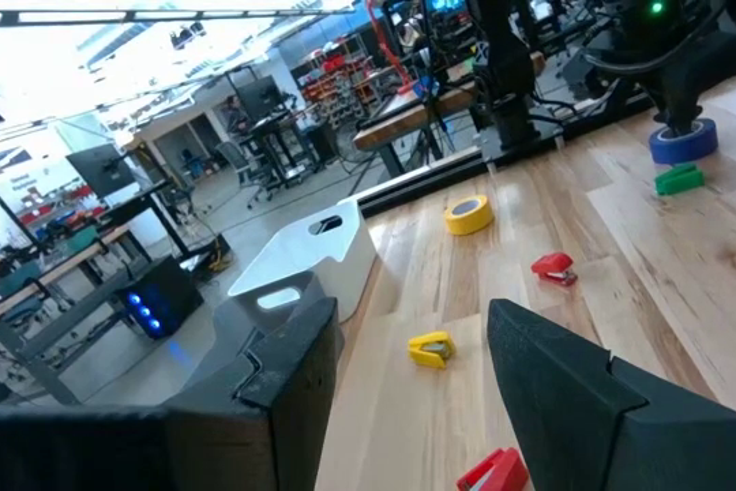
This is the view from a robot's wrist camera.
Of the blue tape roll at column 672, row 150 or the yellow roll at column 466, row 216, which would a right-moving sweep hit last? The blue tape roll.
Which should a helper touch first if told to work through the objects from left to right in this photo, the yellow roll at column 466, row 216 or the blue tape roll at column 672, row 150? The yellow roll.
